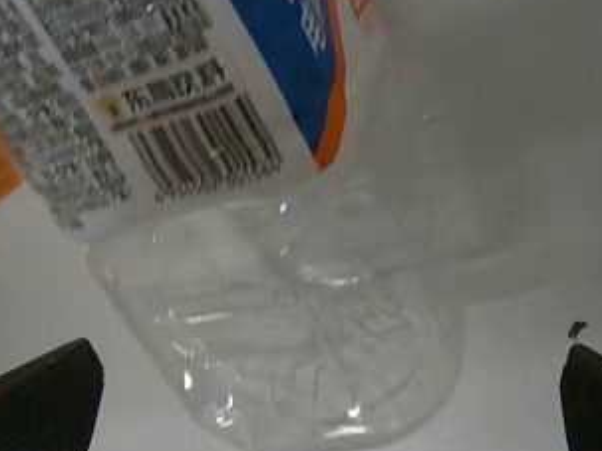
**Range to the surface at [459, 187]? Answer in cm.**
18.8 centimetres.

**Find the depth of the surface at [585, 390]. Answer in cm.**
13.0 centimetres.

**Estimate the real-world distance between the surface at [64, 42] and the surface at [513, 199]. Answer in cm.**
11.1 centimetres.

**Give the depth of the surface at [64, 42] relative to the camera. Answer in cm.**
11.9 centimetres.

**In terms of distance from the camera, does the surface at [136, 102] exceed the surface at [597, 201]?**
No.

